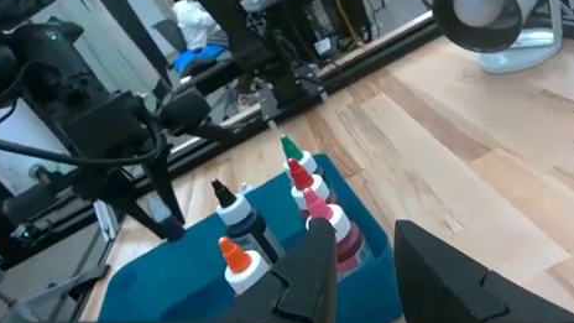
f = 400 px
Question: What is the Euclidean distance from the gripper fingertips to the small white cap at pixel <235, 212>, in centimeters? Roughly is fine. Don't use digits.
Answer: twenty-five centimetres

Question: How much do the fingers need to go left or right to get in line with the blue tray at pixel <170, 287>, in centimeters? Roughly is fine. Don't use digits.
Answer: left by eighteen centimetres

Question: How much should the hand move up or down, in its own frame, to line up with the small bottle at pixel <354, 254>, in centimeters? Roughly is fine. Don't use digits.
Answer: down by nine centimetres

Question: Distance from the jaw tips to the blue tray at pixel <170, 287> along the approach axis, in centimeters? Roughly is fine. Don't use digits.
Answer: twenty-six centimetres

